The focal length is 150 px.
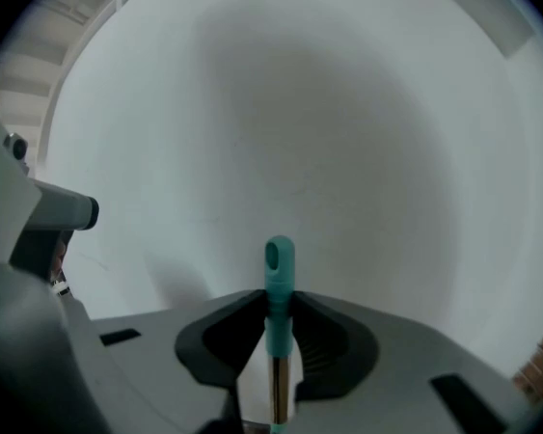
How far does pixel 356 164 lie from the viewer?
105mm

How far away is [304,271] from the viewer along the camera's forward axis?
0.129m

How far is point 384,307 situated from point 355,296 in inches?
1.72

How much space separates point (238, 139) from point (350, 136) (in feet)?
0.317

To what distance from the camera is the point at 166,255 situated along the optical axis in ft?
0.523

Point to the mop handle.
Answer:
(277, 287)

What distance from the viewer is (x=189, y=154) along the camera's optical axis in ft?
0.432

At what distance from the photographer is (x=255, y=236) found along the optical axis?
0.435ft

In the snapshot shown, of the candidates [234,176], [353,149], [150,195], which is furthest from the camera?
[150,195]

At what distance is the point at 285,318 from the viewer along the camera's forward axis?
10.4 centimetres

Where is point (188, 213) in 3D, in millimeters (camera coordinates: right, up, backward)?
(-87, 3, -143)

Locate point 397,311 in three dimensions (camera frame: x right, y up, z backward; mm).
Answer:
(145, -112, -117)

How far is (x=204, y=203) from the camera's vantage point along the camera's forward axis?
0.137 metres

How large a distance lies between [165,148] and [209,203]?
8.8cm

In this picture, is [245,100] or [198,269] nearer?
[245,100]

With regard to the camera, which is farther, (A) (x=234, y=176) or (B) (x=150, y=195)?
(B) (x=150, y=195)

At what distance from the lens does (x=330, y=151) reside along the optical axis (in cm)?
10.8

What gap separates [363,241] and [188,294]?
0.692 ft
